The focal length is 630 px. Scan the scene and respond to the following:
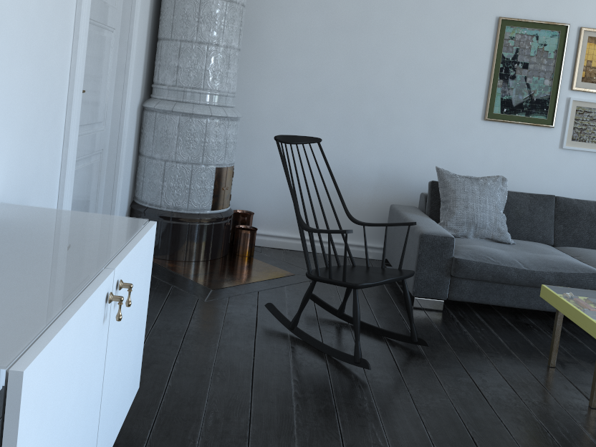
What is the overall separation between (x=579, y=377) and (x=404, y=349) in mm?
870

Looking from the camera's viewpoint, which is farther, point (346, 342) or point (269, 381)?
point (346, 342)

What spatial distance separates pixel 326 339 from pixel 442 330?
77cm

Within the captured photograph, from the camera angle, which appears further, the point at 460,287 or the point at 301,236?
the point at 460,287

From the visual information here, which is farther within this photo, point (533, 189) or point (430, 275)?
point (533, 189)

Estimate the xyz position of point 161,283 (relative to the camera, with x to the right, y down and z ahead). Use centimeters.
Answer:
(-83, 36, 390)

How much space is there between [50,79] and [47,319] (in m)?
6.32

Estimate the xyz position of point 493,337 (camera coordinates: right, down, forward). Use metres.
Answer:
(1.11, 0.64, 3.73)

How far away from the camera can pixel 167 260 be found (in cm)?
438

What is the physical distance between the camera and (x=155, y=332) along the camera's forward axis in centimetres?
317

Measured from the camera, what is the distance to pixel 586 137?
504 cm

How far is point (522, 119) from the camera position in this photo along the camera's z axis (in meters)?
4.98

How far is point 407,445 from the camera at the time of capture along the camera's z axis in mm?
2464

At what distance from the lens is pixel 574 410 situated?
2943mm

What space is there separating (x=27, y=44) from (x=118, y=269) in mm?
1067

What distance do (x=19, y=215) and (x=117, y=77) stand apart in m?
5.87

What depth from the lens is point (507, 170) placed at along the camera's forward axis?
5069 millimetres

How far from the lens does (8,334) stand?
7.92 m

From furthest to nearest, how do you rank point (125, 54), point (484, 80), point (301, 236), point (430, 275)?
1. point (484, 80)
2. point (430, 275)
3. point (125, 54)
4. point (301, 236)

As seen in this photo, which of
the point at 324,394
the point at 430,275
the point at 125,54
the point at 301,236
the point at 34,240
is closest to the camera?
the point at 324,394

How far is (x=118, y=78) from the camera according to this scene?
3760mm

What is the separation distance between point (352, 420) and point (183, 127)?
2.37 m

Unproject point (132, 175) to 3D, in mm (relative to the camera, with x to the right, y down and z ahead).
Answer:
(-1171, -335, 4421)
